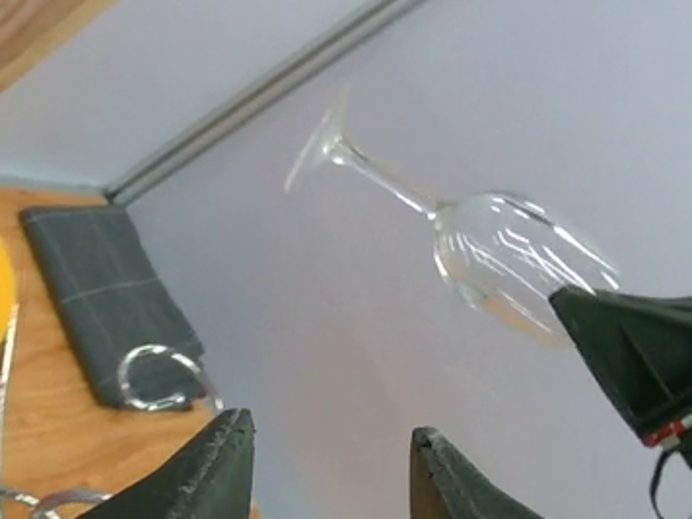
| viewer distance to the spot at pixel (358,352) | 952 millimeters |
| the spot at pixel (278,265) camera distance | 988 millimeters |
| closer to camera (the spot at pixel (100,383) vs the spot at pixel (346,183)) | the spot at pixel (100,383) |
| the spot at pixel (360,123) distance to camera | 954 millimeters |
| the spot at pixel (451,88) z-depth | 919 millimeters |
